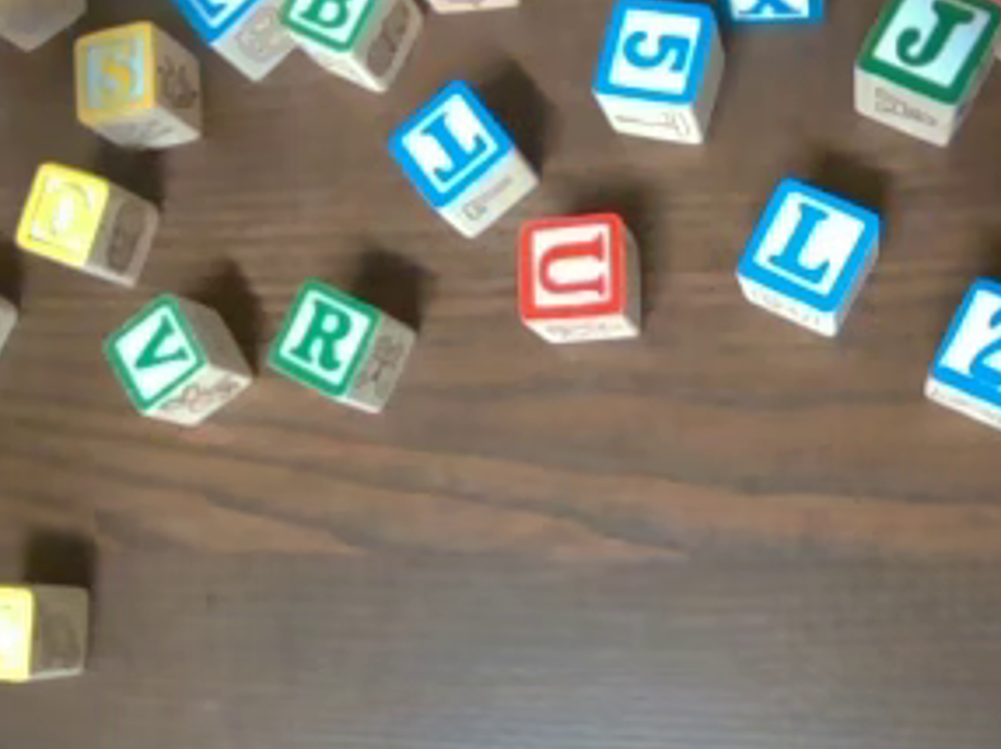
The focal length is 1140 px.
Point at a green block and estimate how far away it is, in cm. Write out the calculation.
Position in the image: (929, 47)
Edges: (883, 14), (986, 66)
Size in pixels = √((986 − 883)² + (66 − 14)²) = 115 px
Physical size ≈ 3.1 cm
Distance from the camera = focal length × physical size ÷ size in pixels = 1140 × 3.1 ÷ 115 = 30.7 cm
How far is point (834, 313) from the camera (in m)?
0.31
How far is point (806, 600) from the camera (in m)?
0.33
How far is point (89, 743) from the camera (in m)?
0.40
